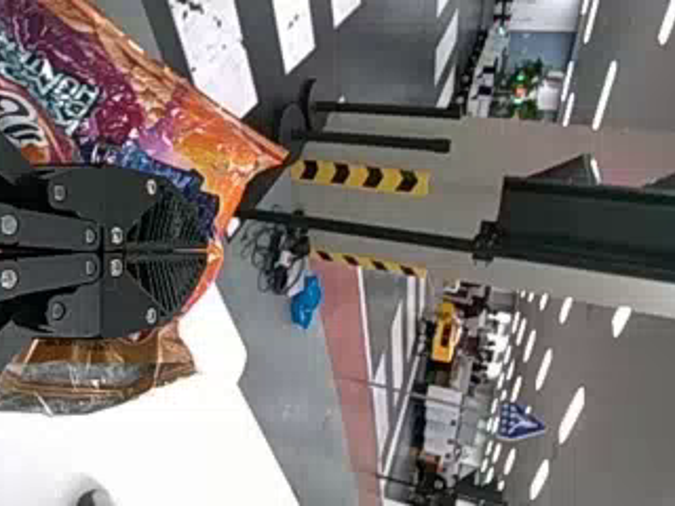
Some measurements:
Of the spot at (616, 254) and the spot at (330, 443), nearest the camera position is the spot at (616, 254).
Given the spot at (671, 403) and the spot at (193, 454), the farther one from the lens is the spot at (671, 403).
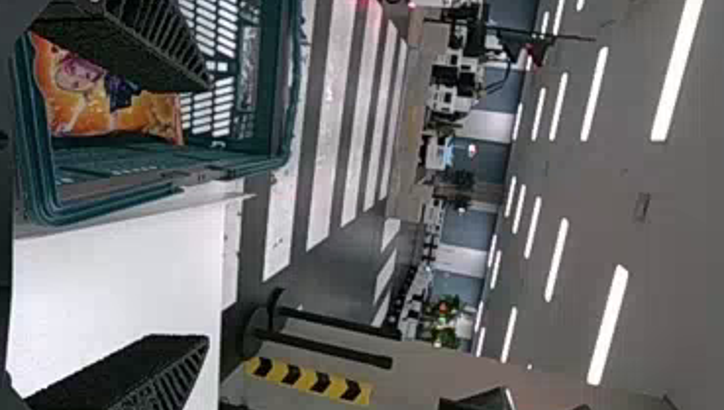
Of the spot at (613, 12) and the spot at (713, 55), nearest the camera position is the spot at (713, 55).
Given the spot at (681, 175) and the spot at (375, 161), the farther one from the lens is the spot at (375, 161).
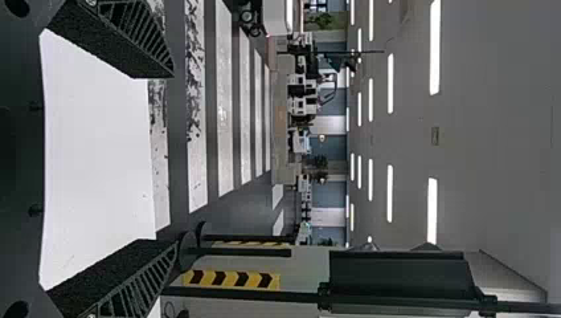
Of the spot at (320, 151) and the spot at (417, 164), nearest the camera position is the spot at (417, 164).
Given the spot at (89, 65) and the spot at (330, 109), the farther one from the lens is the spot at (330, 109).
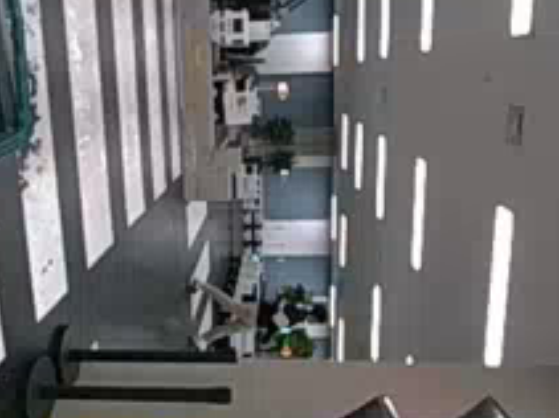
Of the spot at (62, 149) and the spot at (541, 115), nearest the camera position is the spot at (62, 149).
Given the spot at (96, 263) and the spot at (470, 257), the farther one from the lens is the spot at (470, 257).
